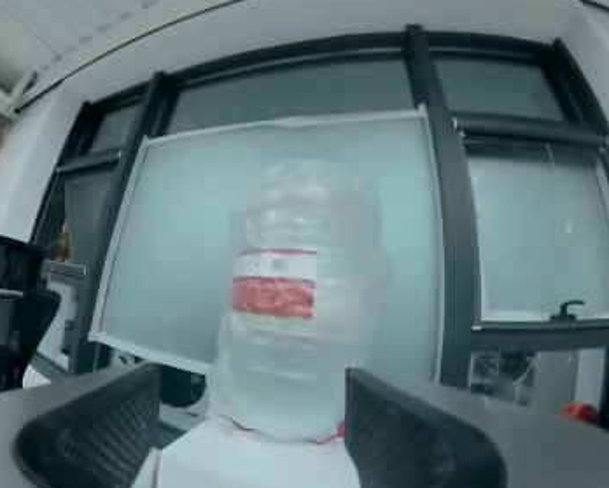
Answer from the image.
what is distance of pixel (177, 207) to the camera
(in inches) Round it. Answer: 48 in
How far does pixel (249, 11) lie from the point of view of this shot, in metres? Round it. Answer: 1.13 m
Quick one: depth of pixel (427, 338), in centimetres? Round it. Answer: 90 cm
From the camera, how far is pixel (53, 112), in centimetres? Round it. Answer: 135 cm
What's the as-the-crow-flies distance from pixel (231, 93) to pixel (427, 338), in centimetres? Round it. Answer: 166 cm
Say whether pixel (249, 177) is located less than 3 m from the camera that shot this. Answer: yes
